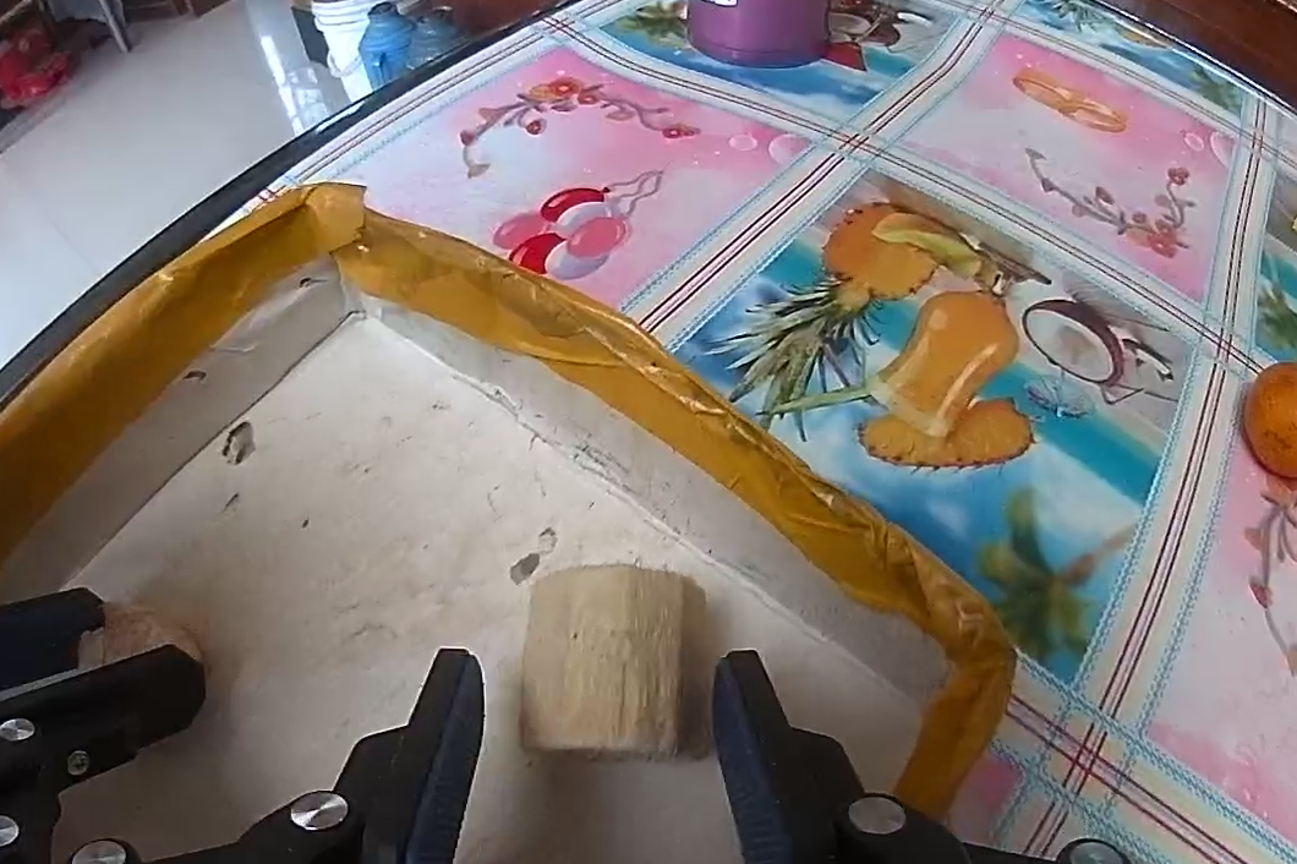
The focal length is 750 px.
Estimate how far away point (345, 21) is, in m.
1.405
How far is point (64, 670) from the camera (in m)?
0.139
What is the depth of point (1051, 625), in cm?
13.6
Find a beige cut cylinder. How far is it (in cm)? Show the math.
Pixel: (605, 628)
Endpoints: (596, 755), (613, 565)
Size in pixels = √((613 - 596)² + (755 - 565)²) = 191 px
Actual size ≈ 3.0 cm
Depth = focal length · actual size / size in pixels = 750 · 3.0 / 191 = 11.8 cm
